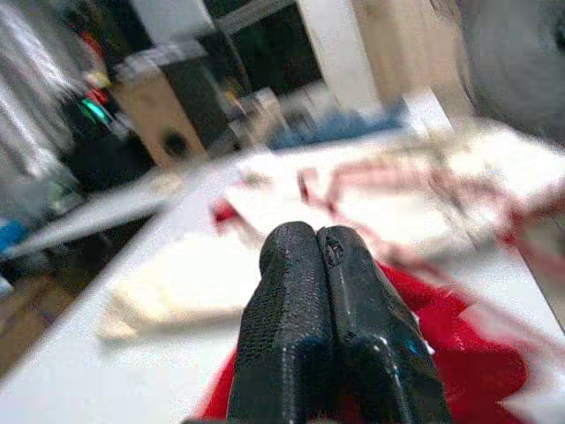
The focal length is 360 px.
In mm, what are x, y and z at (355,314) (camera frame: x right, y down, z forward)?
(12, 17, 61)

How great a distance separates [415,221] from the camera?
38.2 cm

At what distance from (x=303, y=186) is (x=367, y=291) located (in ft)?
1.365

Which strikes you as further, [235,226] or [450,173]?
[235,226]

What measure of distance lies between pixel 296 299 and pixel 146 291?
0.487 metres

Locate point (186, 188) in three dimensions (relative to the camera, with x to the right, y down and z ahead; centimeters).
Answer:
(-26.3, -7.4, 98.2)

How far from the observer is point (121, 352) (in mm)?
484

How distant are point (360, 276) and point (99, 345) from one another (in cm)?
55.8

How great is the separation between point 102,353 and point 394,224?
0.429m

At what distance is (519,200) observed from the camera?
1.179ft

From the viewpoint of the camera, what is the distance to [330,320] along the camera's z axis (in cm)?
6.3

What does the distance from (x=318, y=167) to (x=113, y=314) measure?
0.354m

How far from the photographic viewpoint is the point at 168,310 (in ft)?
1.543

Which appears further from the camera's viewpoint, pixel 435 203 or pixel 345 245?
pixel 435 203

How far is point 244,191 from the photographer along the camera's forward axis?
542mm

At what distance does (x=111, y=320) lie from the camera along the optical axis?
19.90 inches

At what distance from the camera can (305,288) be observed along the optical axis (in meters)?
0.066

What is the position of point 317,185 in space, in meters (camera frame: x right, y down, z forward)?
(0.044, -0.038, 0.465)

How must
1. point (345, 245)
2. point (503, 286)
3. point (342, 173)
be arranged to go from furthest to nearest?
point (342, 173) > point (503, 286) > point (345, 245)

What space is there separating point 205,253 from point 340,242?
18.49 inches

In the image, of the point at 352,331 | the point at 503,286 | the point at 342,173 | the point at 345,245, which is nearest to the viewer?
the point at 352,331

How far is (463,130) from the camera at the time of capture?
1.552 ft

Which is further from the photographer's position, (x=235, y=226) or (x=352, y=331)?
(x=235, y=226)
